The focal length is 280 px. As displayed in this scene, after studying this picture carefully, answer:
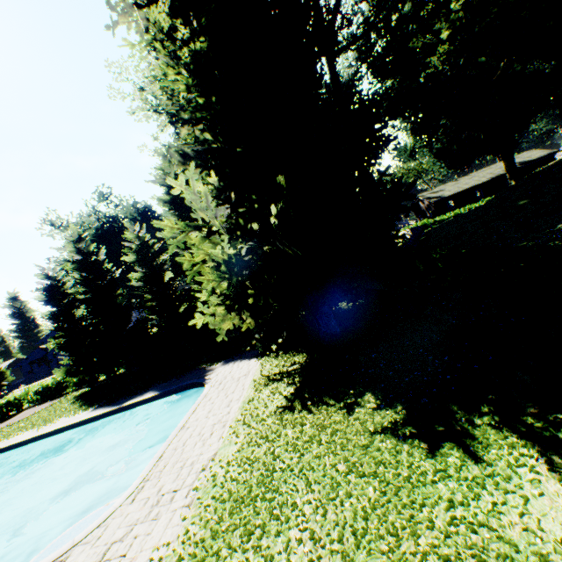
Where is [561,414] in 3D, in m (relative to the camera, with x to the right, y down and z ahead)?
(5.18, 2.47, 5.19)

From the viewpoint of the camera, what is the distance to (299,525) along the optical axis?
5.06m

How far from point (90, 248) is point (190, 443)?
23.4 metres

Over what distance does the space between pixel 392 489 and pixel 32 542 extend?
15.3 meters

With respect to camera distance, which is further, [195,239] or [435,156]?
[435,156]

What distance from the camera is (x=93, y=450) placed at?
57.0 ft

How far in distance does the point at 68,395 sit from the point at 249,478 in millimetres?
29630

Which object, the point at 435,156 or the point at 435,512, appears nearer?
the point at 435,512

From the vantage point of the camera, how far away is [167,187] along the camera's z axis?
22.7 metres

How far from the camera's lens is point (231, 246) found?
39.0 feet

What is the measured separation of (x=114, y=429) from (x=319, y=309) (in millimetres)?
14723

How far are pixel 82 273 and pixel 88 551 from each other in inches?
935

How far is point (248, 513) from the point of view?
5676mm

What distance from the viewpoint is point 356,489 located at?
17.2ft

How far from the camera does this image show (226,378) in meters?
14.3

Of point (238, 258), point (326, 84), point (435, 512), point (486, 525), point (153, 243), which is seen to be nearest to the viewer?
point (486, 525)

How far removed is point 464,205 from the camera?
163 feet

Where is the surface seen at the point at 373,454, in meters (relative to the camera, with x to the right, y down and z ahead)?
(1.95, 3.64, 5.90)

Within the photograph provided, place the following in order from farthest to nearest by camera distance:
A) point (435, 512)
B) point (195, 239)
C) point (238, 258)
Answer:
point (195, 239)
point (238, 258)
point (435, 512)

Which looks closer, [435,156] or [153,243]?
[153,243]

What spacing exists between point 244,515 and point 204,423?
5232 millimetres

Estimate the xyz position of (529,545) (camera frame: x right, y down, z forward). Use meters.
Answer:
(3.18, 3.38, 3.59)

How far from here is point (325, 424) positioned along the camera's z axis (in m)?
7.41
